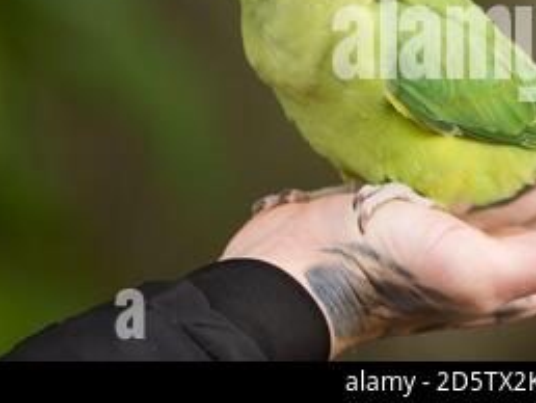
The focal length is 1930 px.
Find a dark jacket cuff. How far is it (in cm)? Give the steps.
Location: (266, 308)
Opposite edges: (204, 266), (329, 352)
Apparent size = √((329 - 204)² + (352 - 266)²) = 152 px
Physical size ≈ 7.6 cm
Depth = focal length × physical size / apparent size = 1930 × 7.6 / 152 = 96.5 cm
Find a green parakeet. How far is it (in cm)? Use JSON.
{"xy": [402, 111], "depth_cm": 99.0}
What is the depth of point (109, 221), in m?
1.374
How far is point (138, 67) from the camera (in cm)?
121.8
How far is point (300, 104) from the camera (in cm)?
99.9
